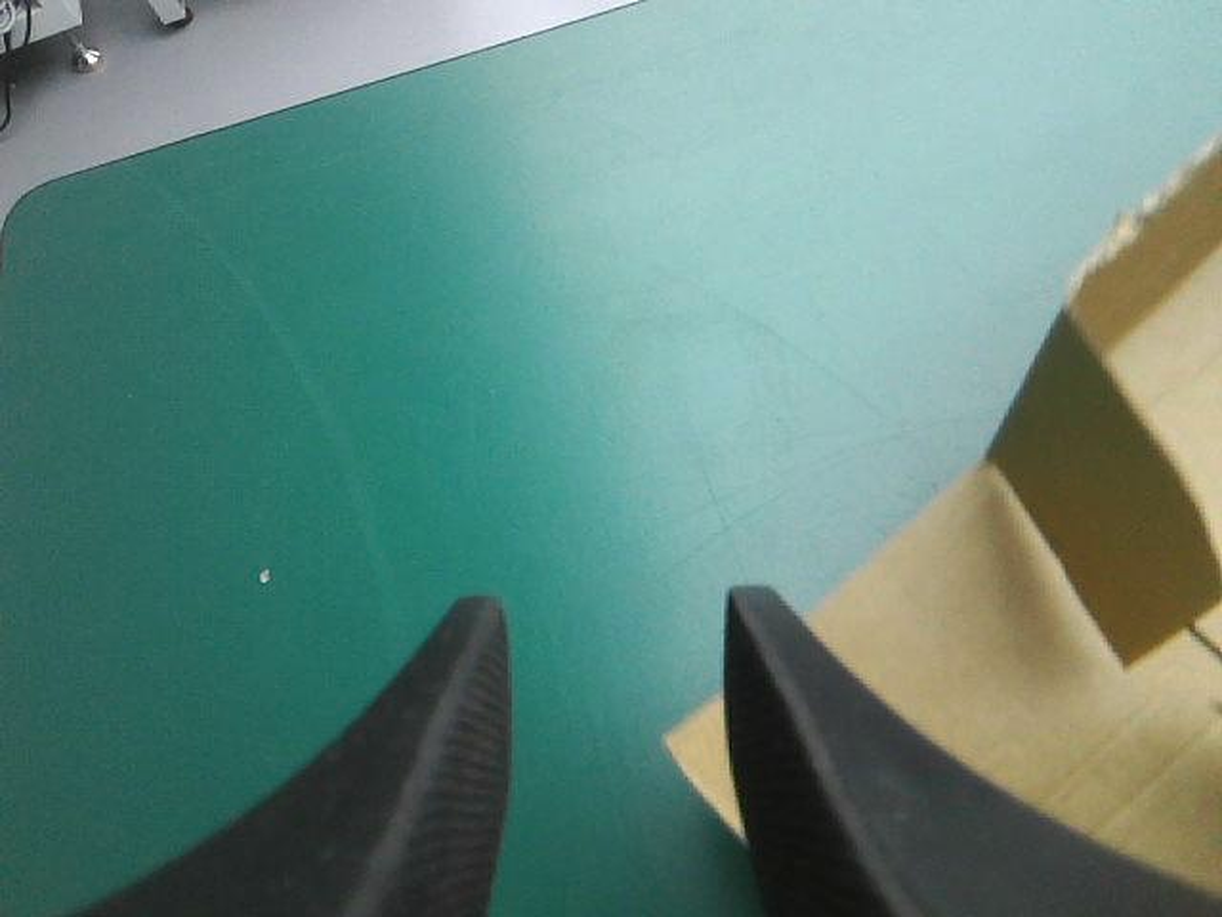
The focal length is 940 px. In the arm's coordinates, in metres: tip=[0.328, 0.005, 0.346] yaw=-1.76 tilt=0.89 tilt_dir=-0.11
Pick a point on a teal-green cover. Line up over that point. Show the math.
Teal-green cover: at (480, 287)
Where the gripper would land: (684, 855)
Gap right in the picture: about -0.090 m
Gap up in the picture: about 0.275 m
Picture right, in the arm's axes = (cos(yaw), sin(yaw)) = (cos(-1.76), sin(-1.76)) = (-0.188, -0.982)
Picture up, in the arm's axes = (-sin(yaw), cos(yaw)) = (0.982, -0.188)
Move = gap right * picture right + gap up * picture up = -0.090 * (-0.188, -0.982) + 0.275 * (0.982, -0.188) = (0.287, 0.037) m
Target = tip + move = (0.328, 0.005) + (0.287, 0.037) = (0.615, 0.042) m
Distance to move = sqrt(0.287^2 + 0.037^2) = 0.289 m
Lined up already (within 0.02 m)? 0.289 >= 0.02, so no
